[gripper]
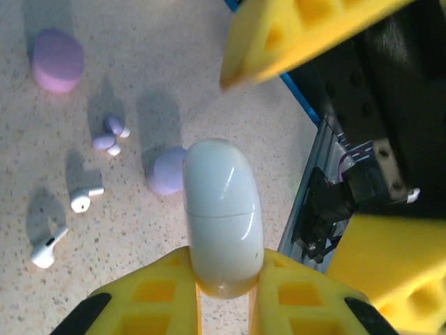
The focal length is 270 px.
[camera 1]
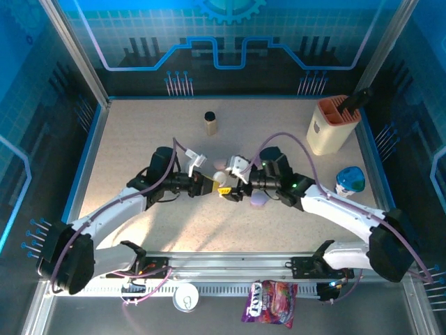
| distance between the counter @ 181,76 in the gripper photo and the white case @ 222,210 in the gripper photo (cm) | 35.7 |
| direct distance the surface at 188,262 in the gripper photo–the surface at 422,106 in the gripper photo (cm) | 11.2 |
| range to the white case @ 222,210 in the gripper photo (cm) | 6.5 |
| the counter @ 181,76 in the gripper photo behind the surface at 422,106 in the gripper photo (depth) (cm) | 27.6 |
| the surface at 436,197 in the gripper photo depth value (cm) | 12.2 |
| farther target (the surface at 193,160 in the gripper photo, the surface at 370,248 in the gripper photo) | surface at 370,248 in the gripper photo |
